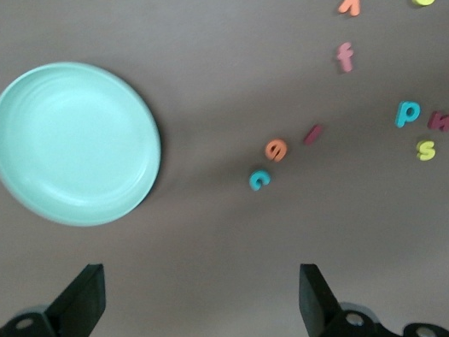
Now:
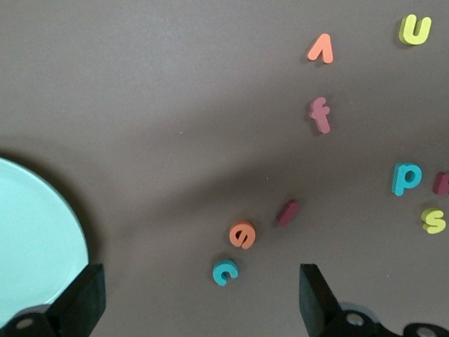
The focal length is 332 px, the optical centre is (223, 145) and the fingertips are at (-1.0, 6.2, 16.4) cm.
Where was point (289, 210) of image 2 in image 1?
[314, 133]
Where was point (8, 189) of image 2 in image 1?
[100, 98]
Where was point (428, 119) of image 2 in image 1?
[429, 66]
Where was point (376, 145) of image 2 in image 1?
[386, 85]
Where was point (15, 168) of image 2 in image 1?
[109, 80]
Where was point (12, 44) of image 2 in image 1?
out of view
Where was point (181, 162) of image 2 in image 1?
[234, 86]
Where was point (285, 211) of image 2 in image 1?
[310, 133]
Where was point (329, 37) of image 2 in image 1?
out of view
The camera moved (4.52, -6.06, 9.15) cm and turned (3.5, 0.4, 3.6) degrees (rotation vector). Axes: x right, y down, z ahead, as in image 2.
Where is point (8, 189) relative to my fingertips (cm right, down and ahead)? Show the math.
Same point in image 1: (100, 98)
Lens distortion: small
Corrected for the turn = (100, 98) rotated by (-3.5, -0.4, -3.6) degrees = (96, 126)
Disparity in x = 96 - 8 = 88 px
Pixels from centre = 96 - 223 = -127 px
Depth = (focal length * move right - pixels from centre * move ahead) / disparity = (332 * 4.52 - (-127) * 9.15) / 88 = (1500.64 - (-1162.05)) / 88 = 2662.69 / 88 = 30.3 cm
Right of the camera: about -20.0 cm
Down from the camera: about 4.0 cm
From the fingertips = (right, down, depth) - fingertips = (-20.0, 4.0, 30.3) - (-1.0, 6.2, 16.4) = (-19.0, -2.2, 13.9) cm
Between the fingers? no
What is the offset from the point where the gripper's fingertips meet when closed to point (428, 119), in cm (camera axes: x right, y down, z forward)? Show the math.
Same point in image 1: (429, 66)
Lens distortion: small
Corrected for the turn = (429, 66) rotated by (-3.5, -0.4, -3.6) degrees = (418, 75)
Disparity in y = 75 - 119 = -44 px
Pixels from centre = 75 - 145 = -70 px
Depth = (focal length * move down - pixels from centre * move ahead) / disparity = (332 * (-6.06) - (-70) * 9.15) / (-44) = (-2011.92 - (-640.5)) / (-44) = -1371.42 / (-44) = 31.2 cm
Right of the camera: about 19.5 cm
Down from the camera: about -2.5 cm
From the fingertips = (right, down, depth) - fingertips = (19.5, -2.5, 31.2) - (-1.0, 6.2, 16.4) = (20.5, -8.7, 14.8) cm
Between the fingers? no
